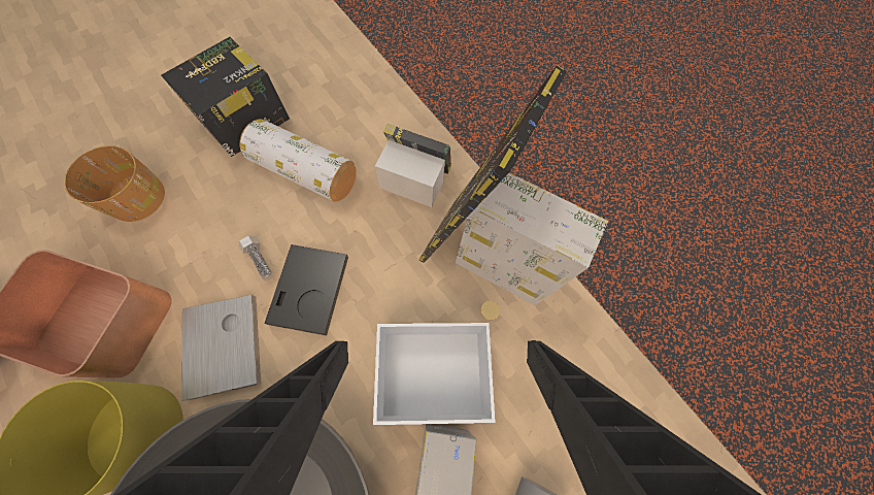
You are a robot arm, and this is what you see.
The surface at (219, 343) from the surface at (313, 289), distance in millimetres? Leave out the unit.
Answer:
109
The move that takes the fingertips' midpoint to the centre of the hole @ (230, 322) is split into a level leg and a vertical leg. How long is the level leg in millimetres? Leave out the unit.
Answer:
218
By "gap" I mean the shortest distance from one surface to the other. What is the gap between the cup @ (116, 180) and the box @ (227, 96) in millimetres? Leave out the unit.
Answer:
81
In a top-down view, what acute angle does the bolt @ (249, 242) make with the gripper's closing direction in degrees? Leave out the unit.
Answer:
55
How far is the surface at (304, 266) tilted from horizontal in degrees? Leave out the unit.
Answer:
0
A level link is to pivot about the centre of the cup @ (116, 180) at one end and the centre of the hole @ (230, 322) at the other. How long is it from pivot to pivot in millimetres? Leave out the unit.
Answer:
214
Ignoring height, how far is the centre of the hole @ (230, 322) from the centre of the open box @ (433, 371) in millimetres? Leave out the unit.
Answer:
223
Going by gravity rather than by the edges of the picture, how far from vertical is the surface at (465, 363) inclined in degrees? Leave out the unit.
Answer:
90
